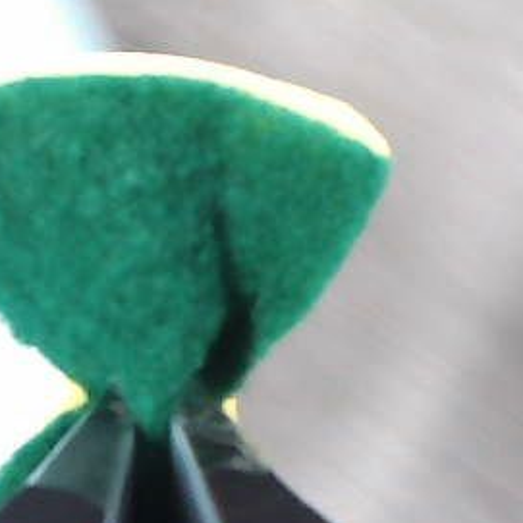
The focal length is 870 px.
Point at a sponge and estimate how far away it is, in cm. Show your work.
Location: (151, 211)
Opposite edges: (14, 80), (298, 317)
Span in the image = sqrt((298 - 14)^2 + (317 - 80)^2) = 370 px
Actual span ≈ 5.3 cm
Depth = focal length * actual span / span in the image = 870 * 5.3 / 370 = 12.5 cm
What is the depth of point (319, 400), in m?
0.303
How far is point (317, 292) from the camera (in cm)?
12.7
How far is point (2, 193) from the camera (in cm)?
12.1
